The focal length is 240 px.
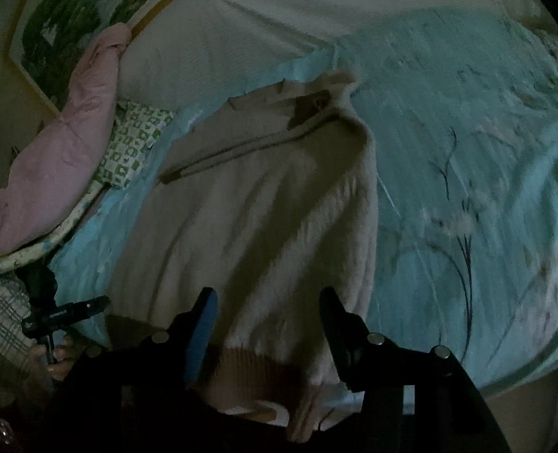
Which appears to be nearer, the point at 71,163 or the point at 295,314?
the point at 295,314

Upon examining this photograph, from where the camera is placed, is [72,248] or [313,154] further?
[72,248]

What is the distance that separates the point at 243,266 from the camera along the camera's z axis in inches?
9.04

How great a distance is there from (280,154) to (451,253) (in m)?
0.250

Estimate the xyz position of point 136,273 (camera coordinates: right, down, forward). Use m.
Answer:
(-0.207, 0.068, 0.297)

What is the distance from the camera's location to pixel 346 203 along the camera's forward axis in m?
0.174

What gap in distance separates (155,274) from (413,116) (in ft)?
1.279

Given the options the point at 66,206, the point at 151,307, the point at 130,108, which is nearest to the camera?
the point at 151,307

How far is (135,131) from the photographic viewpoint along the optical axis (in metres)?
0.691

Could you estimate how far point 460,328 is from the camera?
0.384 ft

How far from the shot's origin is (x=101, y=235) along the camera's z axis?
1.713 feet

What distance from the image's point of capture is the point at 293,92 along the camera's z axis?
17.65 inches

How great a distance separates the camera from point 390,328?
14.0cm

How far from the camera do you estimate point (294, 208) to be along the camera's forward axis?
235 mm

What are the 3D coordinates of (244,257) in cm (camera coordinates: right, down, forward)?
(-3.5, 3.1, 23.5)

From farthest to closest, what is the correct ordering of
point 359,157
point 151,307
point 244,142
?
point 244,142 → point 151,307 → point 359,157

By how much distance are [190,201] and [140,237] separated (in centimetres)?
11.0

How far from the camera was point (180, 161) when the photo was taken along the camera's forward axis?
1.494 feet

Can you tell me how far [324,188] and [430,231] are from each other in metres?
0.108

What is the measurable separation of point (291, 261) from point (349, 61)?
1.555 ft

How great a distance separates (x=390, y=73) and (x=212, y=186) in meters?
0.362

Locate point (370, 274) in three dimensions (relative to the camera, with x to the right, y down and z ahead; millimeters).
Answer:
(62, 32, 152)

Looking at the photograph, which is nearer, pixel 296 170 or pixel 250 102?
pixel 296 170
